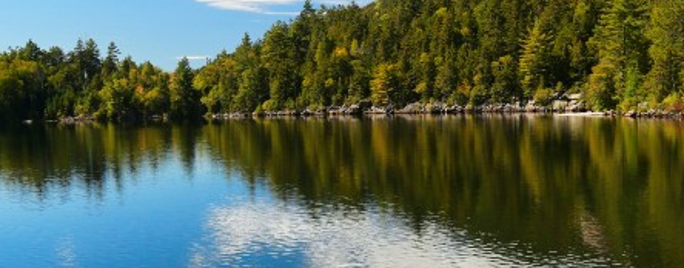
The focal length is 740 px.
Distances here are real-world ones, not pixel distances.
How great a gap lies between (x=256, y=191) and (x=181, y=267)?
2122 cm

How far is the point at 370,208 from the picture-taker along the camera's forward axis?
4397 cm

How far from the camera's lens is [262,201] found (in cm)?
4939

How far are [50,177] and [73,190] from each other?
9883mm

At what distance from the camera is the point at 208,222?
43.0 m

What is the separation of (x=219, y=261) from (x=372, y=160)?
121 feet

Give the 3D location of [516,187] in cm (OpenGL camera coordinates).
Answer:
(1181, -360, -4920)

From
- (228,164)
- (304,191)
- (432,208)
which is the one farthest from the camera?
(228,164)

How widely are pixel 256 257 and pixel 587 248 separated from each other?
14.7m

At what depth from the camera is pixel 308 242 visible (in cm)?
3588

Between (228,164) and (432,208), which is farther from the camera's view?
(228,164)

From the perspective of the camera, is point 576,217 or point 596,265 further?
point 576,217

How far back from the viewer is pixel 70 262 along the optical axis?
114 feet

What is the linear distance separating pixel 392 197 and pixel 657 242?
742 inches

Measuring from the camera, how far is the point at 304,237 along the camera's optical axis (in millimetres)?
36959

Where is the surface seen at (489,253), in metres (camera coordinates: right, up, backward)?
(6.40, -5.19, -31.82)

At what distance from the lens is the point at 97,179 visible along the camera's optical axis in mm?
65340

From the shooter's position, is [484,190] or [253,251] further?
[484,190]

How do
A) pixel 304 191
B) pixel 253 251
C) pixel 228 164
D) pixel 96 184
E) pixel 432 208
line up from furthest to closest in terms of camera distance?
pixel 228 164 > pixel 96 184 > pixel 304 191 > pixel 432 208 > pixel 253 251

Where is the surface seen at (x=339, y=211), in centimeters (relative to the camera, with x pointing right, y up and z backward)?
(-10, -457, -4356)

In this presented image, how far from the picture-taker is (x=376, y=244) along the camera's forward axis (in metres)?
34.6

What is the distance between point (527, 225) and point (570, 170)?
20823mm

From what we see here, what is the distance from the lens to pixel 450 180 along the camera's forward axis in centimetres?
5391
